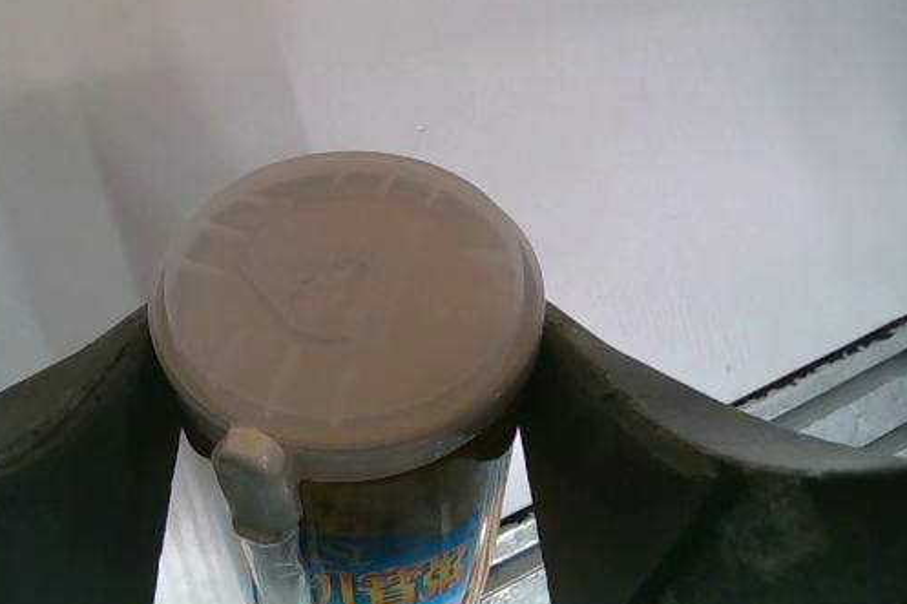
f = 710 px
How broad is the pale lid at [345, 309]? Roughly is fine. I'd say 6 cm.
